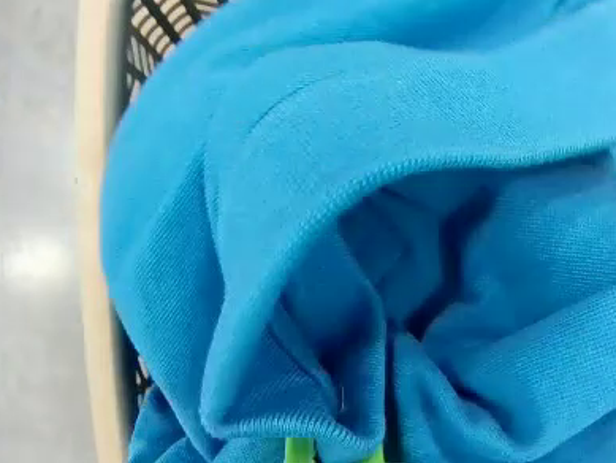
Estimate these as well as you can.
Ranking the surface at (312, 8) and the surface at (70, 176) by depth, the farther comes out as the surface at (70, 176).
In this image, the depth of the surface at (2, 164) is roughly 121 cm.
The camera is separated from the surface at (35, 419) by 122 cm.
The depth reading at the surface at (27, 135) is 121 cm.
